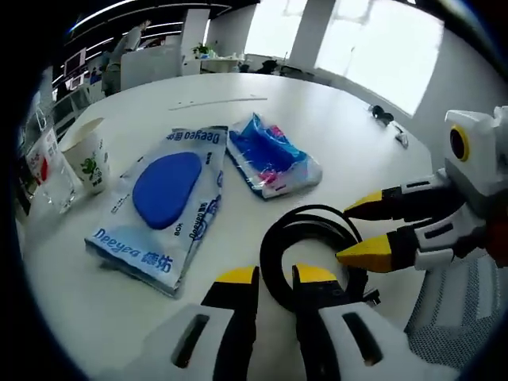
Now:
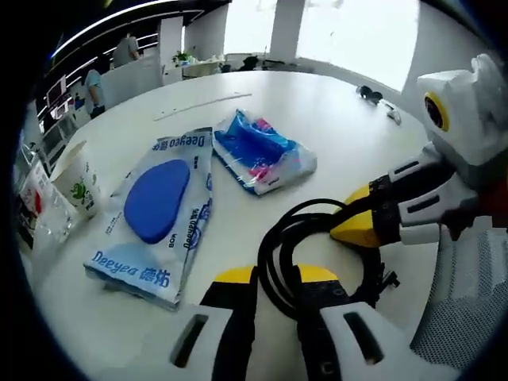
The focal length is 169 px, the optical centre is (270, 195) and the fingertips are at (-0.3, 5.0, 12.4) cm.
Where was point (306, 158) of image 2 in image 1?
[314, 170]
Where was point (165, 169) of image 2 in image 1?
[177, 159]
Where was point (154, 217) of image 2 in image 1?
[162, 204]
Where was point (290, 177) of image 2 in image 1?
[297, 186]
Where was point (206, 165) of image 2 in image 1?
[219, 162]
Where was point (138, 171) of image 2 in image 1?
[150, 157]
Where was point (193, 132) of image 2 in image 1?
[208, 129]
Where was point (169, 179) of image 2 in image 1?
[180, 170]
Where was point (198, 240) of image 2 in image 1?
[204, 232]
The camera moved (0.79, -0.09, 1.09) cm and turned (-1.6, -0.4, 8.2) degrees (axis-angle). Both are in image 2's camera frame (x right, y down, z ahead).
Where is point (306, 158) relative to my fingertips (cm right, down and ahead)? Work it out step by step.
In image 1: (314, 170)
Lens distortion: small
With the camera's turn undone = (314, 170) rotated by (1.6, 0.4, -8.2) degrees = (311, 159)
Parallax in x = 311 − 306 = 5 px, too small to triangulate
Depth ≈ 19.0 cm
Right of the camera ≈ 4.3 cm
Down from the camera ≈ -4.3 cm
From the fingertips = (right, down, depth) − fingertips = (4.3, -4.3, 19.0) − (-0.3, 5.0, 12.4) = (4.6, -9.3, 6.6) cm
Is that point where the fingertips would close? no
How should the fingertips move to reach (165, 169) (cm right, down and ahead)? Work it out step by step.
In image 1: (177, 159)
Lens distortion: too large to triangulate
Depth ≈ 17.4 cm
Right of the camera ≈ -12.7 cm
Down from the camera ≈ -3.1 cm
From the fingertips = (right, down, depth) − fingertips = (-12.7, -3.1, 17.4) − (-0.3, 5.0, 12.4) = (-12.4, -8.1, 5.0) cm
Is that point where the fingertips would close? no
